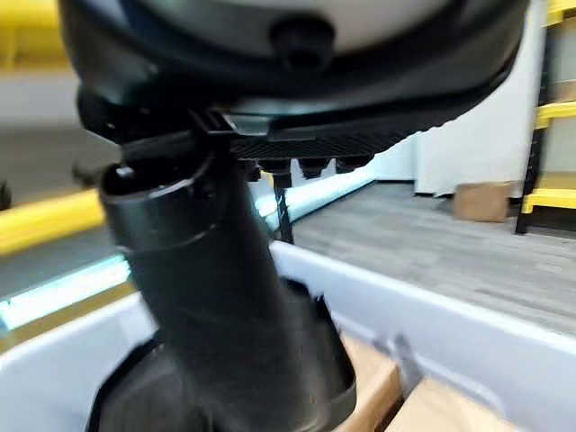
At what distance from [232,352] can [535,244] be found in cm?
146.1

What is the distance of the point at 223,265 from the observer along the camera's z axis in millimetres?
67

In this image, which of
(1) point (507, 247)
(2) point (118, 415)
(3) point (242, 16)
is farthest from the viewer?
(1) point (507, 247)

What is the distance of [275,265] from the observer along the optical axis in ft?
0.27

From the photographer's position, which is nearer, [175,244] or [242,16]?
[242,16]

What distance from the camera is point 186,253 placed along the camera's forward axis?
0.06 meters

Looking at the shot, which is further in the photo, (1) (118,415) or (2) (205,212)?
(1) (118,415)

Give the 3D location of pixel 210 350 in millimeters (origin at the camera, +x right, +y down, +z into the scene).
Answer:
(-21, 34, 74)

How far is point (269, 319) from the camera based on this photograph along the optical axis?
7.5cm

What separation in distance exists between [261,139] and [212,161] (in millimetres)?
13

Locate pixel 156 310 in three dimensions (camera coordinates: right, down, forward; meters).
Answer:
(-0.034, 0.022, 0.070)

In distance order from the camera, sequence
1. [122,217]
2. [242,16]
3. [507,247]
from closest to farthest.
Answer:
[242,16], [122,217], [507,247]

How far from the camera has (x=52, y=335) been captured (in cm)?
35.8

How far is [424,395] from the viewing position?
0.27 m

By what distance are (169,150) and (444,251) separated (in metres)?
1.35

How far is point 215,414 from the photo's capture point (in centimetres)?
8.5

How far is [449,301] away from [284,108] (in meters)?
0.28

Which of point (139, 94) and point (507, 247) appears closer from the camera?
point (139, 94)

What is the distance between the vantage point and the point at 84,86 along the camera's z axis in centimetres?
5.5

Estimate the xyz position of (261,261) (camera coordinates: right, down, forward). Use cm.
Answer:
(-0.7, 1.0, 7.4)

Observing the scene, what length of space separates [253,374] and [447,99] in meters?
0.08

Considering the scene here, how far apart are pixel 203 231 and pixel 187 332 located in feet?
0.09

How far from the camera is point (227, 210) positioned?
0.07 metres
